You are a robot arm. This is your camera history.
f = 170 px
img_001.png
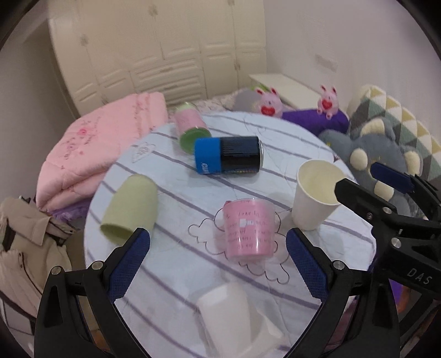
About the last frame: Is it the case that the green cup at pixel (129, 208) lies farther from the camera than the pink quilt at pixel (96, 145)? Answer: No
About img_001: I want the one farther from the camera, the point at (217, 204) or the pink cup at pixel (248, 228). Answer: point at (217, 204)
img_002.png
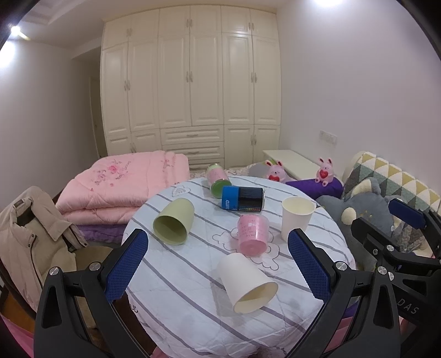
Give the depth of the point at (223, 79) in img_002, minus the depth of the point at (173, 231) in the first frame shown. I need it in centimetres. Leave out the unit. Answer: 155
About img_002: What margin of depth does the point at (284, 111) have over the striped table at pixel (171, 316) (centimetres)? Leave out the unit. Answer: 175
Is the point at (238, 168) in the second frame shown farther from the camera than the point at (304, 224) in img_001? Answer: Yes
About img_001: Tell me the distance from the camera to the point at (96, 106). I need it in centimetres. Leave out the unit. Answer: 148
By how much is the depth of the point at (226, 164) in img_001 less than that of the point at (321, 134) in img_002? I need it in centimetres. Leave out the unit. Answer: 107
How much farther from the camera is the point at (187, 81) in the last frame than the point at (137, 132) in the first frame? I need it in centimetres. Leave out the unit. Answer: 93
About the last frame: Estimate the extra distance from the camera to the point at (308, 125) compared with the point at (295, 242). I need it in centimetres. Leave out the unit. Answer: 141
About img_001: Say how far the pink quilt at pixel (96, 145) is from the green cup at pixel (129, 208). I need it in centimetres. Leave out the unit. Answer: 78
